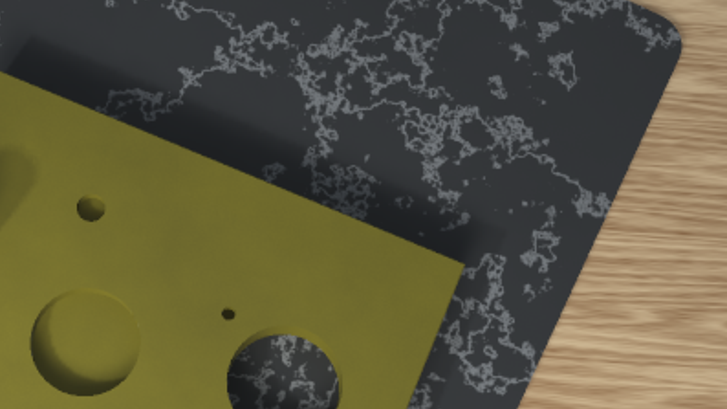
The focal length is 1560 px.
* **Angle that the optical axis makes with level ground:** 72°
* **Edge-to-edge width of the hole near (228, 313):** 0.005 meters
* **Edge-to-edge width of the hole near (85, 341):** 0.043 meters
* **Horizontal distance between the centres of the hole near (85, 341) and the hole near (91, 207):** 0.054 meters
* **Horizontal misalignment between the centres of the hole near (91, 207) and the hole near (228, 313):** 0.069 meters
